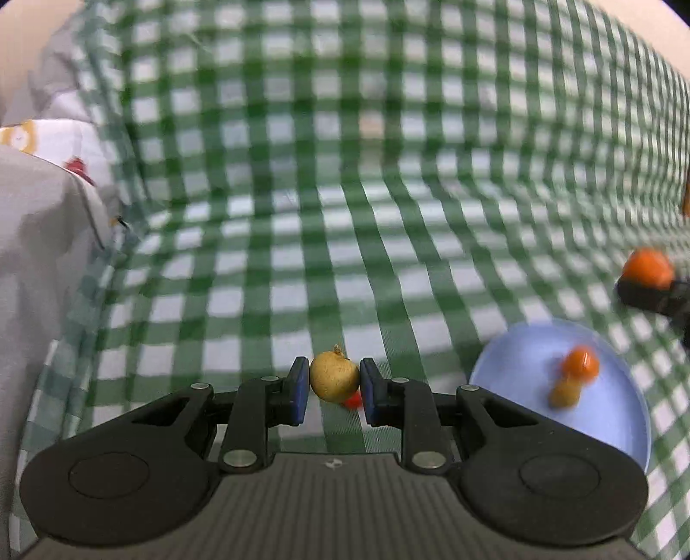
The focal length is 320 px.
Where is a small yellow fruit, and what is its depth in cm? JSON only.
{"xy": [334, 376], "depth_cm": 13.6}
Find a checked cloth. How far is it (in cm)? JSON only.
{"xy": [396, 182], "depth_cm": 44.2}
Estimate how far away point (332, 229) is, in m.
0.37
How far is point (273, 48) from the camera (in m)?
0.31
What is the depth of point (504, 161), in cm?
45.0
